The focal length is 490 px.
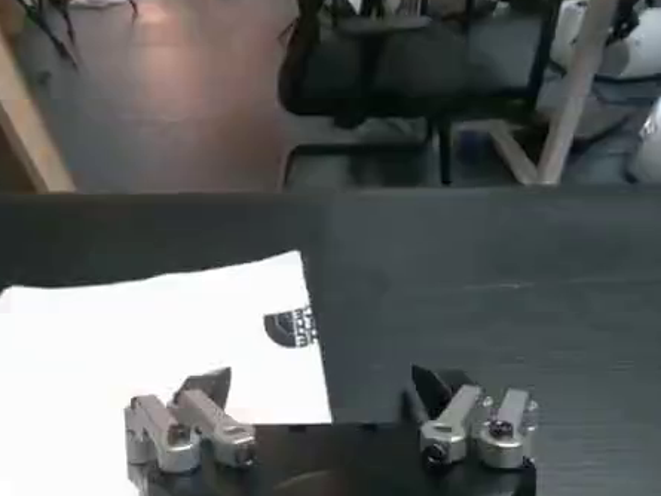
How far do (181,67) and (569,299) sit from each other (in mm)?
2967

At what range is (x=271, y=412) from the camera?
220 mm

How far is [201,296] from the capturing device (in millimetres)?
277

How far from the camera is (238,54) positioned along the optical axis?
9.717 feet

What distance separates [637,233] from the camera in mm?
307

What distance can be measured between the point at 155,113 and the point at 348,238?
236.2 cm

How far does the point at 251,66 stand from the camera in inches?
110.98

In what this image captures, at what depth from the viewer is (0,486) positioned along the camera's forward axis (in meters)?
0.194

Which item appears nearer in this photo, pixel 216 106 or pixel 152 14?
pixel 216 106

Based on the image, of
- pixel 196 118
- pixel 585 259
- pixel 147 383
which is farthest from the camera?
pixel 196 118

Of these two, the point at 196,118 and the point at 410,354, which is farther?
the point at 196,118

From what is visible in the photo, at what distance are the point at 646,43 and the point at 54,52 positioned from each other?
3.268 metres

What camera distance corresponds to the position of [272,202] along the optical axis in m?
0.346

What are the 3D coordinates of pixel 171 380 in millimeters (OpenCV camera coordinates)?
(-79, 66, 233)

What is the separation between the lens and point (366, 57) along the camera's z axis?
118.1 cm

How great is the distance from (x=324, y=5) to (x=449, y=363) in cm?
119.4

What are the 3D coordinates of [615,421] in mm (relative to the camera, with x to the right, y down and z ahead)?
(124, 75, 215)
